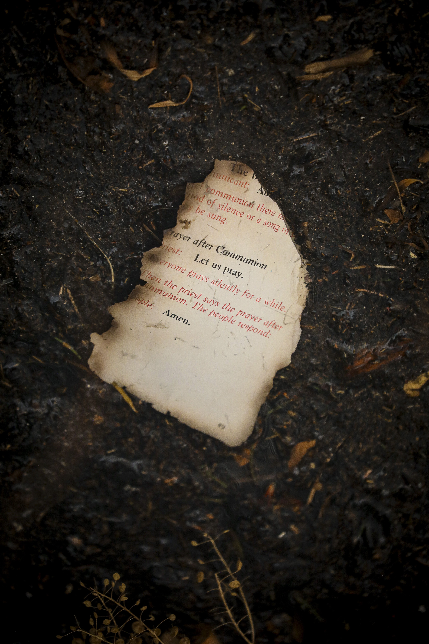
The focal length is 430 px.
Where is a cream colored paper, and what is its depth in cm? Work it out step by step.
Location: (209, 310)
Edges: (175, 416), (252, 171)
Size in pixels = sqrt((252 - 175)^2 + (416 - 171)^2) = 257 px
Actual size: about 10.3 cm
Distance = focal length * actual size / size in pixels = 430 * 10.3 / 257 = 17.2 cm
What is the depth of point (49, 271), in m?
0.171
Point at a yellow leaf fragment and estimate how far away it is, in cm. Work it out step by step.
Location: (340, 62)
Edges: (304, 71), (373, 53)
Size in pixels = sqrt((373 - 304)^2 + (71 - 53)^2) = 71 px
Actual size: about 2.7 cm
Distance = focal length * actual size / size in pixels = 430 * 2.7 / 71 = 16.4 cm
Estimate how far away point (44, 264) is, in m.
0.171
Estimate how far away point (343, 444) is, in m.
0.166
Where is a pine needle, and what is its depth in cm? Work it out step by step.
Location: (94, 244)
Edges: (63, 206), (114, 281)
Size in pixels = sqrt((114 - 63)^2 + (281 - 206)^2) = 91 px
Actual size: about 3.7 cm
Distance = focal length * actual size / size in pixels = 430 * 3.7 / 91 = 17.5 cm
